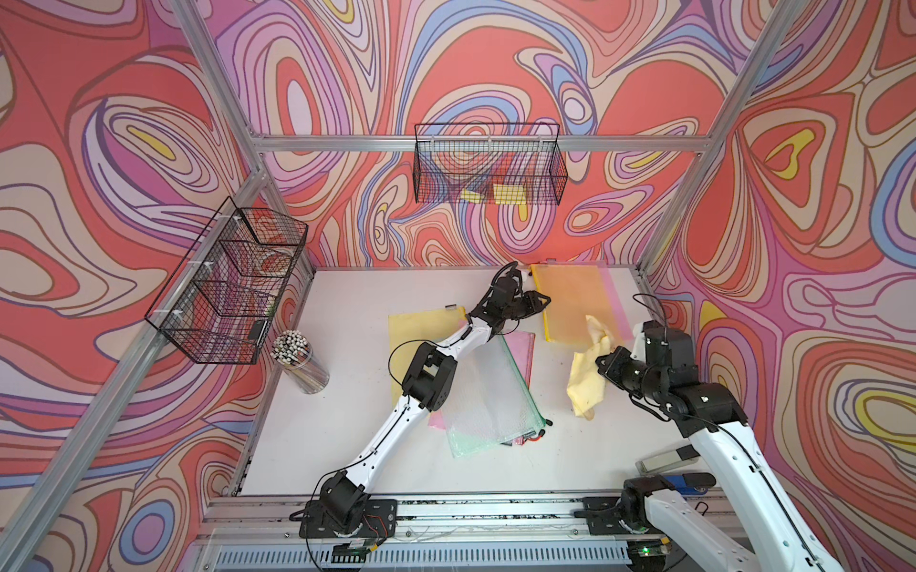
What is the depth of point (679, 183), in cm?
102.4
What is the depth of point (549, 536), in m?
0.736
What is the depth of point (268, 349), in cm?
83.0
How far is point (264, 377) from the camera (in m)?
1.000
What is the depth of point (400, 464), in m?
0.852
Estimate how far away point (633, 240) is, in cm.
119.9
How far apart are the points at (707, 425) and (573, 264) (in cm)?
86.1
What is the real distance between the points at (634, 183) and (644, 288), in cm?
37.5
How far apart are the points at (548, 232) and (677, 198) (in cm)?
38.3
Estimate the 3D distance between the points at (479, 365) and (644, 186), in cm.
71.8
